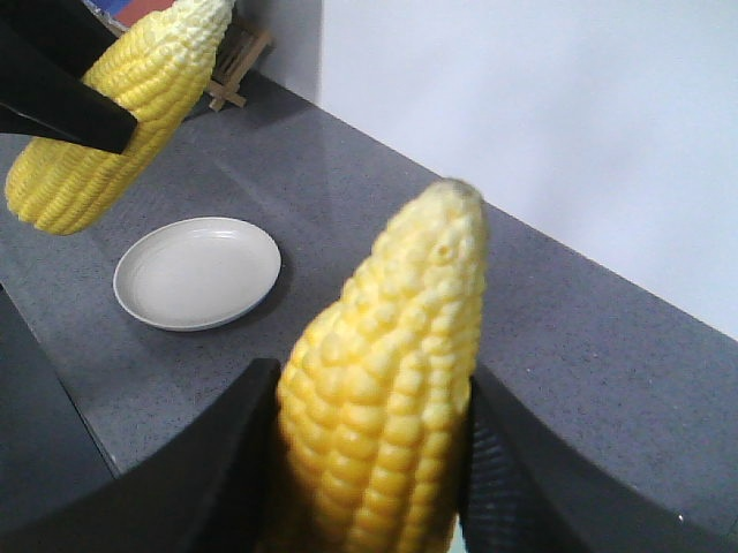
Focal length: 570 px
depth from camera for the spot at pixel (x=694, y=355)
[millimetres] Maybe 654 millimetres.
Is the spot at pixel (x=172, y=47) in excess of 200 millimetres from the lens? Yes.
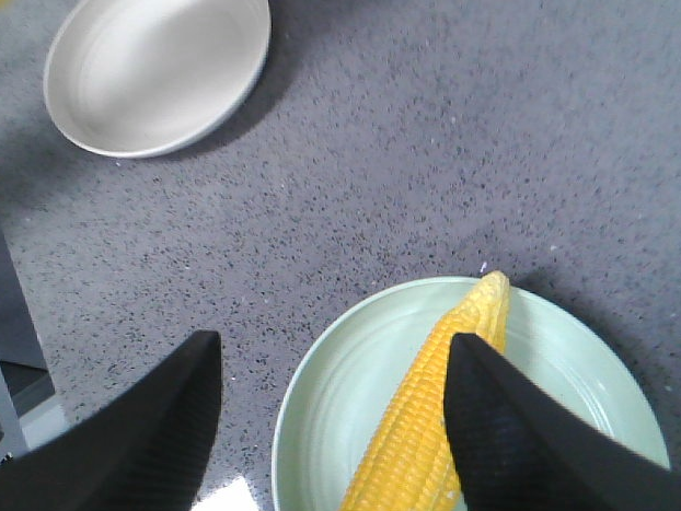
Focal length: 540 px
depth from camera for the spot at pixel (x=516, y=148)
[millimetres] Maybe 355 millimetres.
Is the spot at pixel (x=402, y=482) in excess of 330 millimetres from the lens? No.
